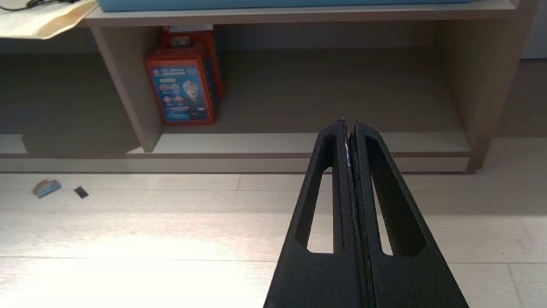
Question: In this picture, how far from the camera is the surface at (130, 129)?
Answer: Around 1.105 m.

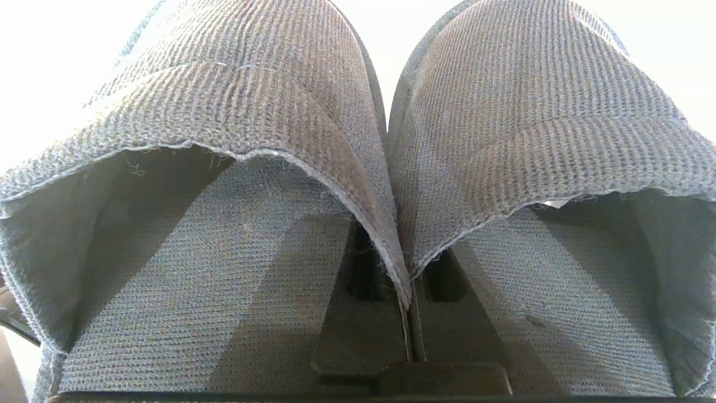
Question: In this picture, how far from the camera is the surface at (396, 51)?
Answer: Around 0.374 m.

